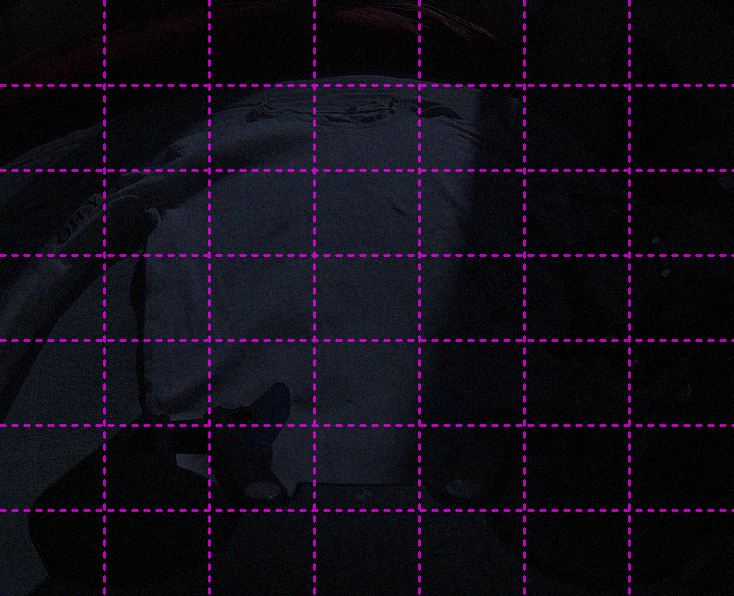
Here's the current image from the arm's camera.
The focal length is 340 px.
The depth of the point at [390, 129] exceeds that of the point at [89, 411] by 0.231 meters.
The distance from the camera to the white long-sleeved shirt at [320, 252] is 0.239 meters.
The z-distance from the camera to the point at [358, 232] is 0.256 meters.
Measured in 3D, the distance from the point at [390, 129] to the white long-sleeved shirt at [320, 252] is 0.235 meters.
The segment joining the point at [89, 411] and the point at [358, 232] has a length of 0.226 meters.
